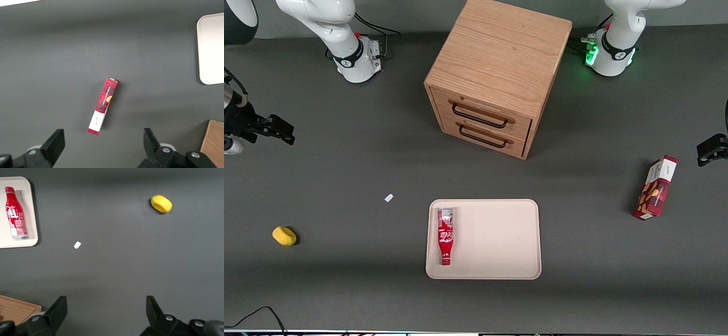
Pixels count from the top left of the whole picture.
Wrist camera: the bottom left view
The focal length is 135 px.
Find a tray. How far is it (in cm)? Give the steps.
Pixel: (11, 243)
Opposite edges: (19, 176), (19, 246)
Apparent size = 246 - 176 = 70 px
True size ≈ 27.5 cm
Distance = focal length · true size / apparent size = 135 · 27.5 / 70 = 53.0 cm
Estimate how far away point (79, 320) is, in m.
0.601
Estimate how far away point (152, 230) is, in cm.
56.4
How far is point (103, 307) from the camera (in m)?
0.598
